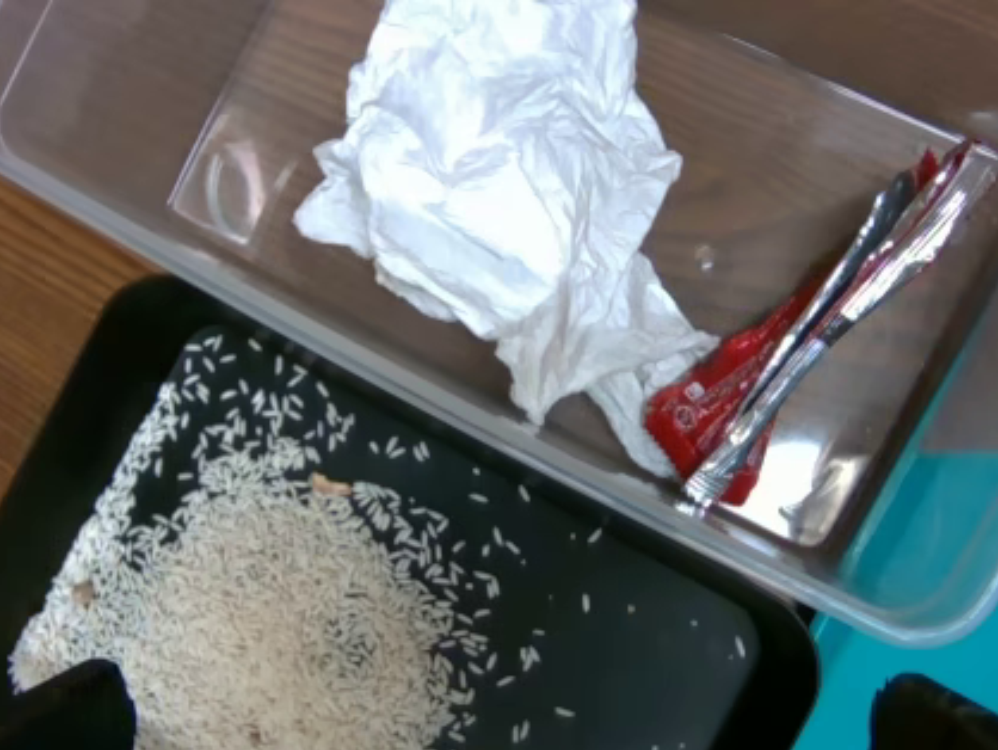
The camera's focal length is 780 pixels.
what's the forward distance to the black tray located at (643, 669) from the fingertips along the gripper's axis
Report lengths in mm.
143 mm.
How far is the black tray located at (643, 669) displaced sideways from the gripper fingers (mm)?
Right by 50 mm.
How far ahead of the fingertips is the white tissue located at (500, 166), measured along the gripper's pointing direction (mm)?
210 mm.
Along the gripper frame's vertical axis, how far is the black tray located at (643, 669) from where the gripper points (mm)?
Down by 128 mm.
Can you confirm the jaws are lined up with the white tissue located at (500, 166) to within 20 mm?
No.
